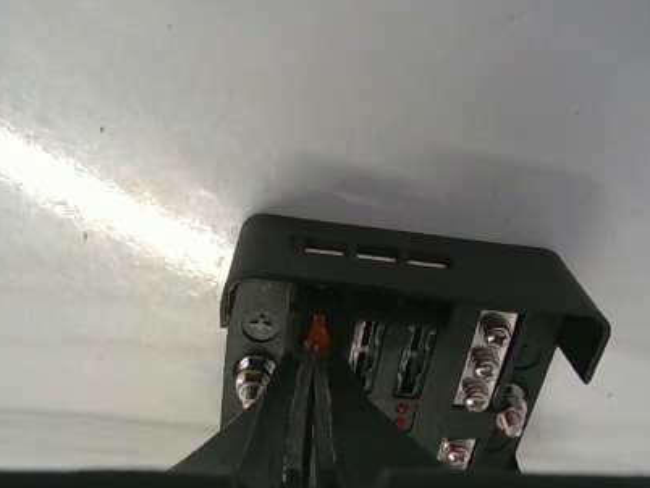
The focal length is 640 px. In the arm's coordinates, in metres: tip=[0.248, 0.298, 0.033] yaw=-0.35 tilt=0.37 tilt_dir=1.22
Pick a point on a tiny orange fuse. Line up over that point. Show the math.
Tiny orange fuse: at (319, 332)
Spot straight below the gripper: (304, 296)
Gap right in the image ≈ 0.004 m
Gap up in the image ≈ 0.007 m (measured in the arm's xy plane; from this camera angle, the point appears below the landing spot)
Image right, in the arm's axes = (cos(yaw), sin(yaw)) = (cos(-0.35), sin(-0.35)) = (0.939, -0.343)
Image up, in the arm's axes = (-sin(yaw), cos(yaw)) = (0.343, 0.939)
Move = gap right × image right + gap up × image up = 0.004 × (0.939, -0.343) + 0.007 × (0.343, 0.939) = (0.006, 0.005) m
New position = tip + move = (0.248, 0.298) + (0.006, 0.005) = (0.254, 0.303) m
Length of the move = √(0.006² + 0.005²) = 0.008 m
Lined up to begin with (within 0.02 m)? 0.008 < 0.02, so yes
